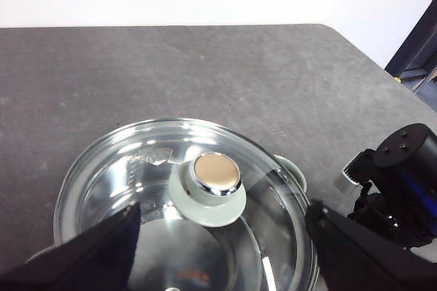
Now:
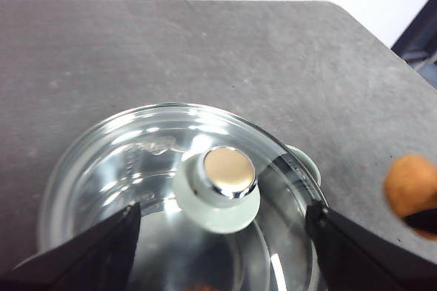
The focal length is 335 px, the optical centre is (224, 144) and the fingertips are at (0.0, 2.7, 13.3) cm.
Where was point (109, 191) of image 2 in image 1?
[114, 197]
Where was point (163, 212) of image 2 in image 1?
[163, 219]
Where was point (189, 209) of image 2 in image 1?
[183, 208]
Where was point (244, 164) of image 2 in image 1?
[229, 166]
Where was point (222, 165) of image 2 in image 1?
[210, 169]
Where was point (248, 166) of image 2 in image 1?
[233, 168]
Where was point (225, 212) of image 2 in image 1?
[215, 208]
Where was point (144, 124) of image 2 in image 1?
[143, 137]
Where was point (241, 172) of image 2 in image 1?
[228, 174]
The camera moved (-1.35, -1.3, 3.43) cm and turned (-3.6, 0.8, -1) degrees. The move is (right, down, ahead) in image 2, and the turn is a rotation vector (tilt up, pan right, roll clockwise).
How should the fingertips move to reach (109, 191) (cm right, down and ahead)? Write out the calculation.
Same point in image 1: (114, 197)
Lens distortion: small
With the camera's turn undone = (114, 197) rotated by (3.6, -0.8, 1) degrees = (109, 174)
Shift in y = 174 − 191 = -17 px
Pixels from centre = 174 − 144 = 30 px
Depth = (focal length × move down − pixels from centre × move ahead) / shift = (335 × (-1.3) − 30 × 3.43) / (-17) = (-435.5 − 102.9) / (-17) = -538.4 / (-17) = 31.7 cm
Right of the camera = (x − centre x) × depth / focal length = (109 − 224) × 31.7 / 335 = -10.9 cm
Down from the camera = (y − centre y) × depth / focal length = (191 − 144) × 31.7 / 335 = 4.4 cm
Offset = (right, down, depth) − fingertips = (-10.9, 4.4, 31.7) − (0.0, 2.7, 13.3) = (-10.9, 1.7, 18.4) cm
Is that point where the fingertips would close? no
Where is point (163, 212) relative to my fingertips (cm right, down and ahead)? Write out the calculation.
Same point in image 1: (163, 219)
Lens distortion: small
With the camera's turn undone = (163, 219) rotated by (3.6, -0.8, 1) degrees = (158, 196)
Shift in y = 196 − 212 = -16 px
Pixels from centre = 196 − 144 = 52 px
Depth = (focal length × move down − pixels from centre × move ahead) / shift = (335 × (-1.3) − 52 × 3.43) / (-16) = (-435.5 − 178.36) / (-16) = -613.86 / (-16) = 38.4 cm
Right of the camera = (x − centre x) × depth / focal length = (163 − 224) × 38.4 / 335 = -7.0 cm
Down from the camera = (y − centre y) × depth / focal length = (212 − 144) × 38.4 / 335 = 7.8 cm
Offset = (right, down, depth) − fingertips = (-7.0, 7.8, 38.4) − (0.0, 2.7, 13.3) = (-7.0, 5.1, 25.1) cm
Is that point where the fingertips would close? no
